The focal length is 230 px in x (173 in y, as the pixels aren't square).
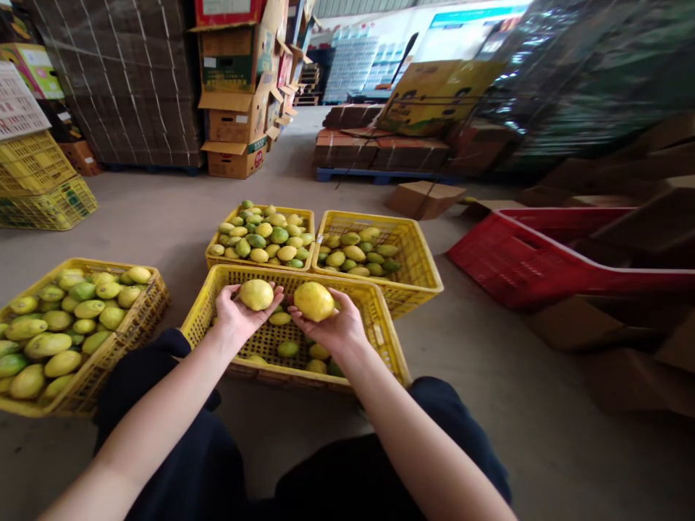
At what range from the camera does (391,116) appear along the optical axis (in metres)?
2.196

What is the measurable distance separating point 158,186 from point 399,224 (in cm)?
173.7

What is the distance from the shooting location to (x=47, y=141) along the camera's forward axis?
23.70 inches

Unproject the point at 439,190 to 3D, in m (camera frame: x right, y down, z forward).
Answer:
(0.491, -0.570, 1.838)

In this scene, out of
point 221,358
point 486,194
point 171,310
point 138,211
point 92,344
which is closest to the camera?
point 221,358

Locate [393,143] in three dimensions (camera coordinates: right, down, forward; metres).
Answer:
(0.287, -1.113, 1.985)

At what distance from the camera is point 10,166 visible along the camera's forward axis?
45.2 cm

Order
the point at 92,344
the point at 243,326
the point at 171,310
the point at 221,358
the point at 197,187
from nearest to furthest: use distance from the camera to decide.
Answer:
the point at 221,358, the point at 243,326, the point at 92,344, the point at 171,310, the point at 197,187

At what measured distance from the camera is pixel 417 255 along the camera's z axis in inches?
41.81

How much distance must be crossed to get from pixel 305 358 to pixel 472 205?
1.877m

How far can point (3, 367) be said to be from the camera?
0.226 meters

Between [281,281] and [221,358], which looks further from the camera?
[281,281]

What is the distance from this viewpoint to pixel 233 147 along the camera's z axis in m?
1.509

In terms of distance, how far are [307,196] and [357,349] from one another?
1551 millimetres

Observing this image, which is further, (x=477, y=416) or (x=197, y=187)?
(x=197, y=187)

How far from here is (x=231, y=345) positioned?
281 millimetres

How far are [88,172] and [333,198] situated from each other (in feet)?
7.176

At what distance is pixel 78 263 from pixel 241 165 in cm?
156.1

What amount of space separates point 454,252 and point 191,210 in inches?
58.15

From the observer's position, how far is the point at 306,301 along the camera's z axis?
370 mm

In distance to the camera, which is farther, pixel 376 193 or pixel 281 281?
pixel 376 193

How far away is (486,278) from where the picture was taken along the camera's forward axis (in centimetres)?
148.3

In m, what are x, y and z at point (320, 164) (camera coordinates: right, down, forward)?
(-0.184, -0.982, 1.888)
